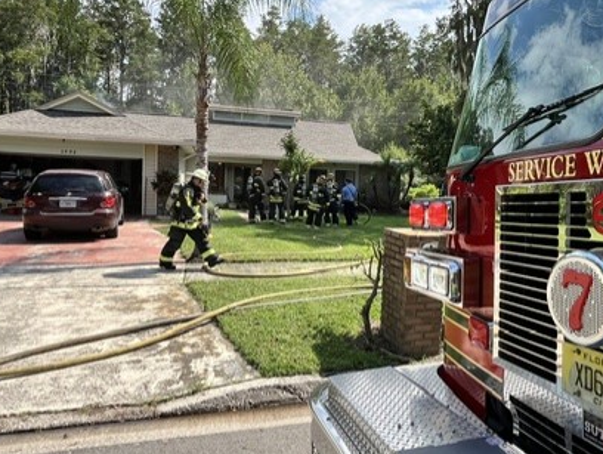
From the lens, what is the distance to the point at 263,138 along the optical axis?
26047 millimetres

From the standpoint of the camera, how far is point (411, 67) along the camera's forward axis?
6345 cm

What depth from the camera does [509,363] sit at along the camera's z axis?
178 centimetres

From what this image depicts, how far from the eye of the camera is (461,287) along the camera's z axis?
2.01 metres

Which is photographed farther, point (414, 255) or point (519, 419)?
point (414, 255)

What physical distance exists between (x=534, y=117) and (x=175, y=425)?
3.16m

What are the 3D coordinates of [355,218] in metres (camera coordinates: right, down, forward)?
(1.84, -0.30, 18.30)

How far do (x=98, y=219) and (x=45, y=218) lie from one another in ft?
3.39

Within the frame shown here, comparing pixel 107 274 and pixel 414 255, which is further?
pixel 107 274

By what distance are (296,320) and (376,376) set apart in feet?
12.1

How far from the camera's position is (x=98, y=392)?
431cm

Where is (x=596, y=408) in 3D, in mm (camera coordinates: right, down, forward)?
(775, 478, 1383)

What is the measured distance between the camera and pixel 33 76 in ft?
185

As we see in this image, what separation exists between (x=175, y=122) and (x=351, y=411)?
25515 millimetres

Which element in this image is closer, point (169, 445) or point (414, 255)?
point (414, 255)

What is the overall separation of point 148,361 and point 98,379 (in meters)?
0.47

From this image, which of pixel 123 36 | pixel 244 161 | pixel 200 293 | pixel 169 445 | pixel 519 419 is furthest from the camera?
pixel 123 36

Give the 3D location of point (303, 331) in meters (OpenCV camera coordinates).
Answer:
(0.03, 1.04, 5.49)

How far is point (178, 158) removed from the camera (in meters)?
20.0

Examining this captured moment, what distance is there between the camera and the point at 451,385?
89.3 inches

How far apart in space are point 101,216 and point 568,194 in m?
12.2

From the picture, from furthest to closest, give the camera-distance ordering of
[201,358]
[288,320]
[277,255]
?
1. [277,255]
2. [288,320]
3. [201,358]

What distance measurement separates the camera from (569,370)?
1473 mm
